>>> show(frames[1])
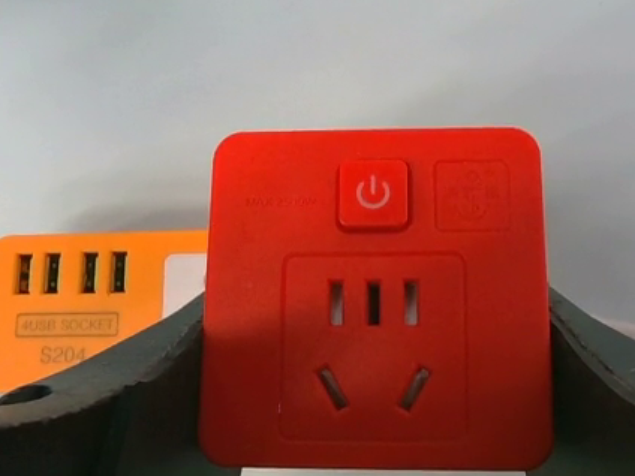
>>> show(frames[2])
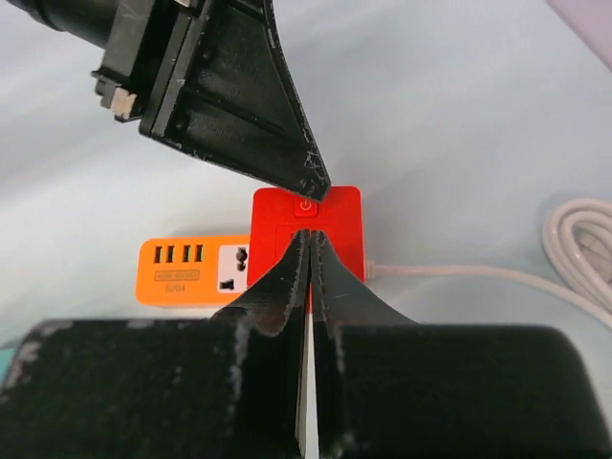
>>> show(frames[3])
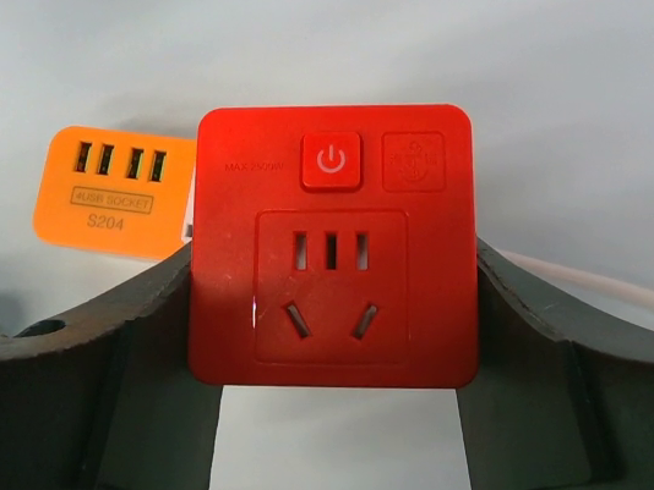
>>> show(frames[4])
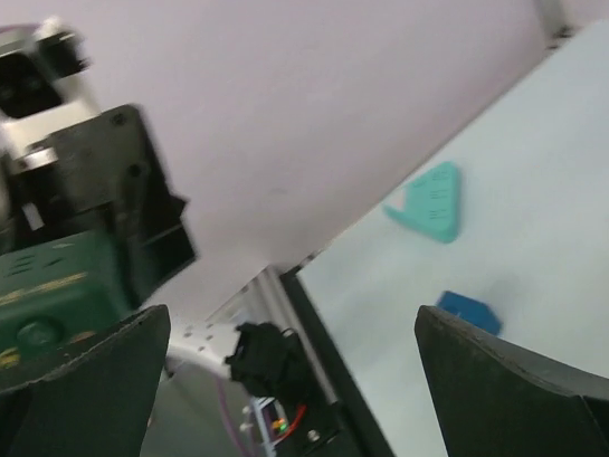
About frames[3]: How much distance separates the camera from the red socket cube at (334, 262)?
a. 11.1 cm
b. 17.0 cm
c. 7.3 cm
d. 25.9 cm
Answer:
a
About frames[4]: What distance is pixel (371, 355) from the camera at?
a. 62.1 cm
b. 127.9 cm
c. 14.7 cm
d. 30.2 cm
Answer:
a
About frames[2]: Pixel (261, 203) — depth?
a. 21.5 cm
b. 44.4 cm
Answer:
a
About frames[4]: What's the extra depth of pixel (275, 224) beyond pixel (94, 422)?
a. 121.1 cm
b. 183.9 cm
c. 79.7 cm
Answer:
c
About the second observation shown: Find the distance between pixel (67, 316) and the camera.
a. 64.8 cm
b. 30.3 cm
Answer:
b
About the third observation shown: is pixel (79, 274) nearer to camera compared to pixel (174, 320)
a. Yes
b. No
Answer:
b
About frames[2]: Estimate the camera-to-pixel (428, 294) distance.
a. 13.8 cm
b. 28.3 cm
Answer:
b
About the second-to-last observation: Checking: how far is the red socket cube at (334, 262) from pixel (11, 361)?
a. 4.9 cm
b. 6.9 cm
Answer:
b
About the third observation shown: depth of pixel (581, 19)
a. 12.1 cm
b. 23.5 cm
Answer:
b
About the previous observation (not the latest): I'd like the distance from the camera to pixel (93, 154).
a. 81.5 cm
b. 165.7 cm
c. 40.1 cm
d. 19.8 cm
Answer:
d
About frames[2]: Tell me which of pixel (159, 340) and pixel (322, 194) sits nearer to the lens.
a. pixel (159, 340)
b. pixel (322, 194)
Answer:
a
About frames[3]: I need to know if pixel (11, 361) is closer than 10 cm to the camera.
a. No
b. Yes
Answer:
b
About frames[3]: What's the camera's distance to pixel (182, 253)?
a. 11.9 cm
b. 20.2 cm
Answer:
a
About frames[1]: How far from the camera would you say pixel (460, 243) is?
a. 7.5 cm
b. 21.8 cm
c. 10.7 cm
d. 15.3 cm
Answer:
c
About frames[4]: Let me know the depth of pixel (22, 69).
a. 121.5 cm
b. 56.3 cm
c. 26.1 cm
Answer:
c
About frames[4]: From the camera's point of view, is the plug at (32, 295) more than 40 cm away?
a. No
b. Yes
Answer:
a
